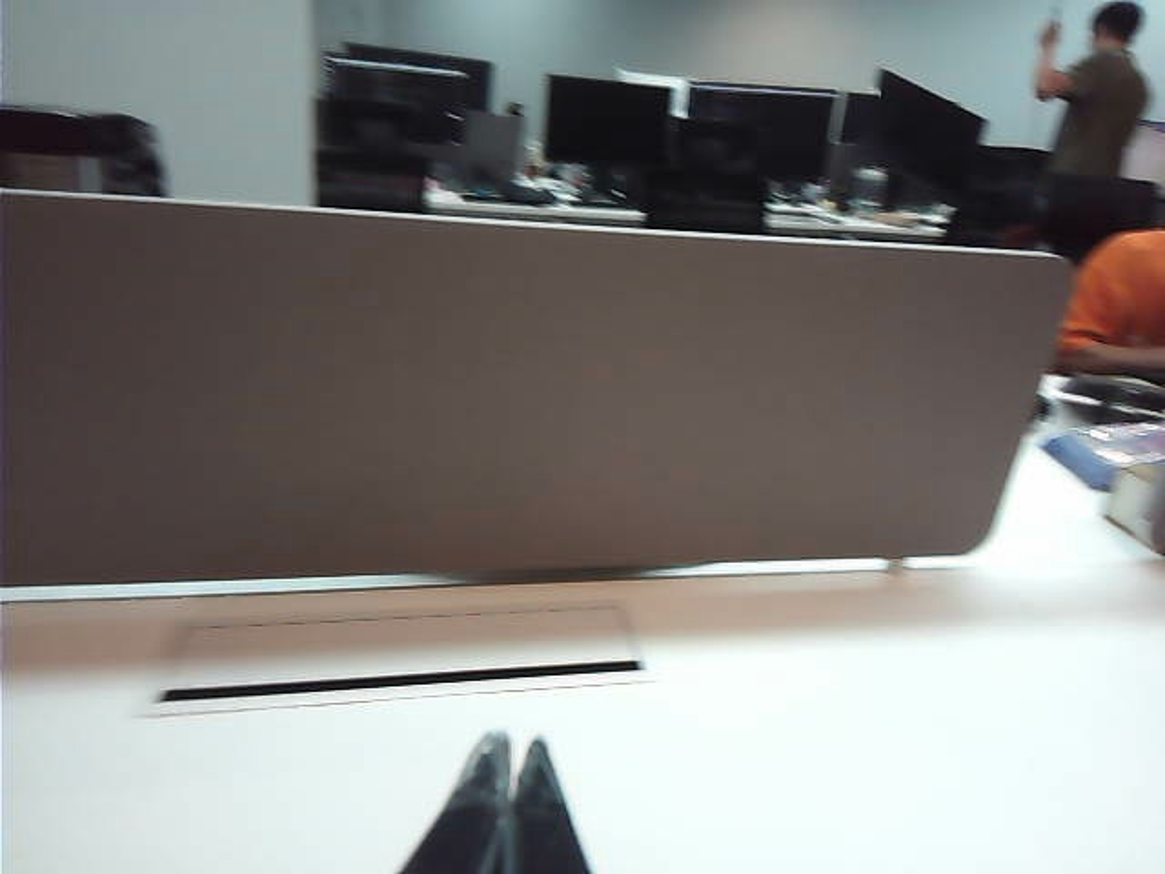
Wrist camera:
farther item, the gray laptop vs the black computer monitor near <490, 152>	The black computer monitor
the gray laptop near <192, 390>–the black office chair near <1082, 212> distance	92.6 inches
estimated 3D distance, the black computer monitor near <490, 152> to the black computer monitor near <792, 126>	41.0 inches
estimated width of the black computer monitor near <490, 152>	8.3 inches
